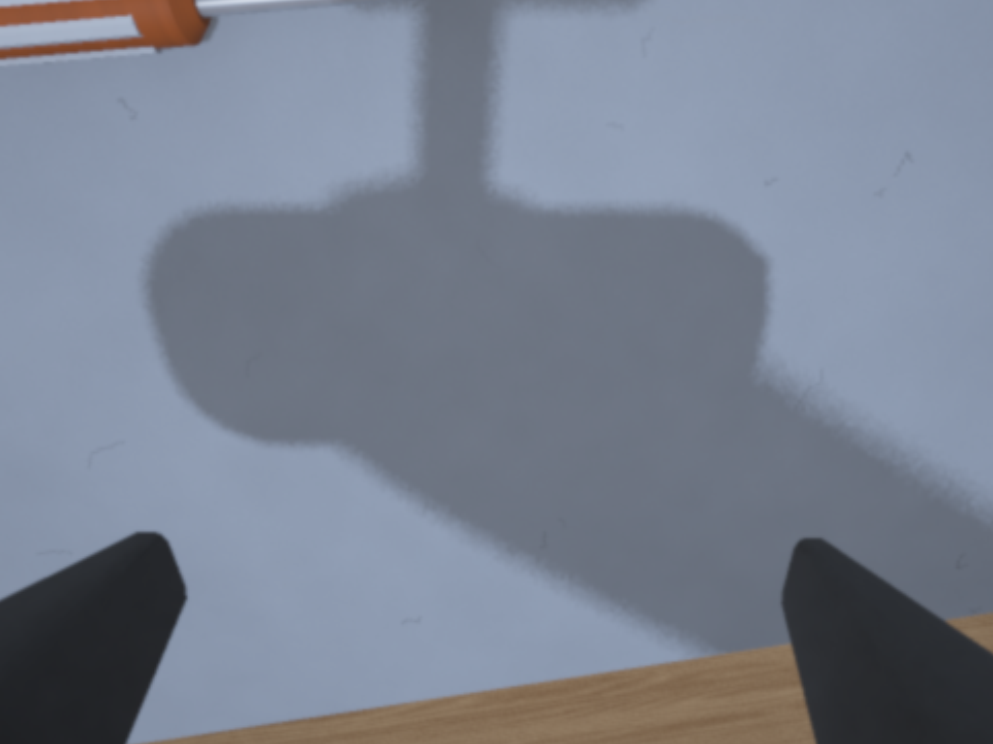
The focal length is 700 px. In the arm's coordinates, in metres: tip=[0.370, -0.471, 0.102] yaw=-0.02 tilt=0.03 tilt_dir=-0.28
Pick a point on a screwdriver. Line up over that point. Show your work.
Screwdriver: at (157, 7)
Going straight down, the gripper lands at: (502, 327)
Offset right in the image ≈ -0.056 m
Offset up in the image ≈ 0.067 m
Image right, in the arm's axes = (cos(yaw), sin(yaw)) = (cos(-0.02), sin(-0.02)) = (1.000, -0.020)
Image up, in the arm's axes = (-sin(yaw), cos(yaw)) = (0.020, 1.000)
Move = offset right * image right + offset up * image up = -0.056 * (1.000, -0.020) + 0.067 * (0.020, 1.000) = (-0.055, 0.068) m
New position = tip + move = (0.370, -0.471) + (-0.055, 0.068) = (0.315, -0.403) m
Length of the move = sqrt((-0.055)^2 + 0.068^2) = 0.087 m
Already lined up (within 0.02 m)? 0.087 >= 0.02, so no
